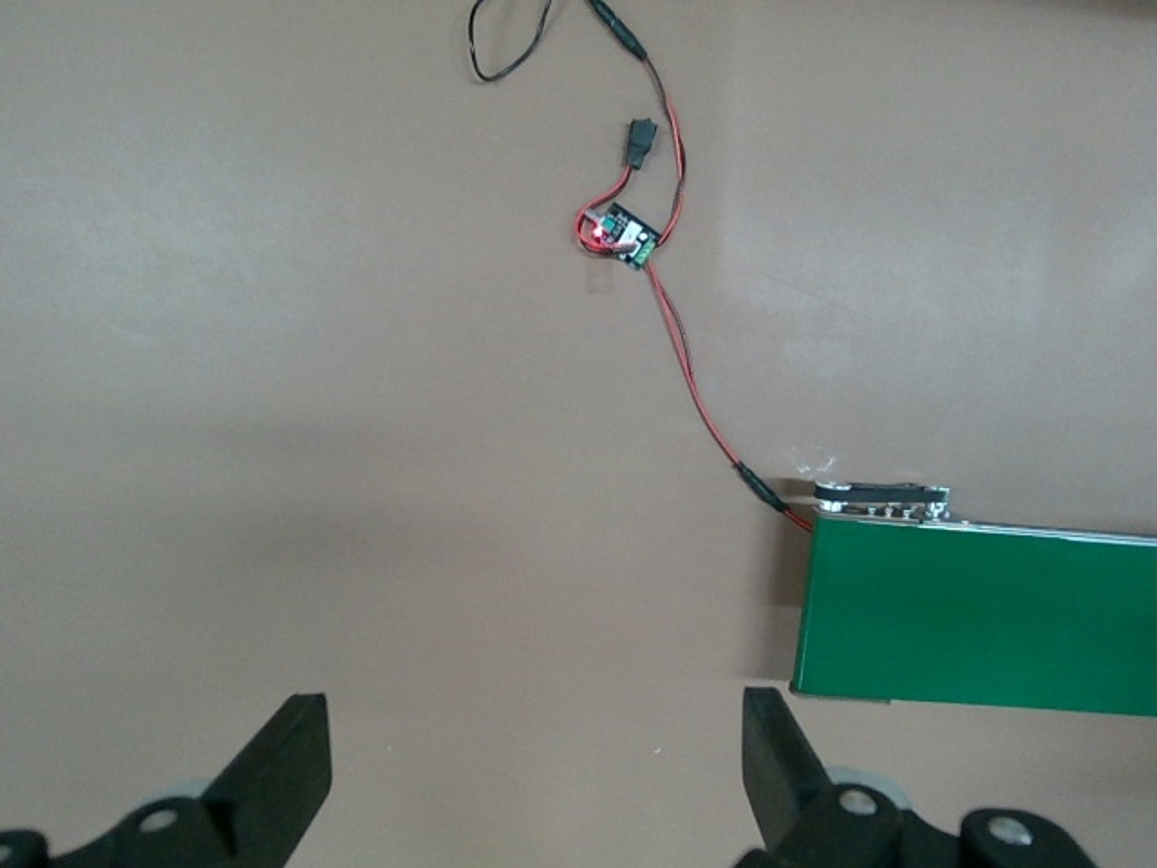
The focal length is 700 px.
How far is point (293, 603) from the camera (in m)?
0.63
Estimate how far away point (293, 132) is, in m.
0.57
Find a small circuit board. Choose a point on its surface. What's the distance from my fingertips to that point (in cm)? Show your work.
Where the fingertips would meet: at (540, 706), depth ≈ 16.4 cm
Small circuit board: at (620, 226), depth ≈ 57.8 cm
Ahead = object depth − fingertip depth = 57.8 − 16.4 = 41.4 cm
Right of the fingertips ≈ 4.1 cm
Down from the fingertips ≈ -24.0 cm
Straight-line distance = √(ahead² + right² + down²) = √(41.4² + 4.1² + (-24.0)²) = 48.0 cm
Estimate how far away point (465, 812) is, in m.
0.66
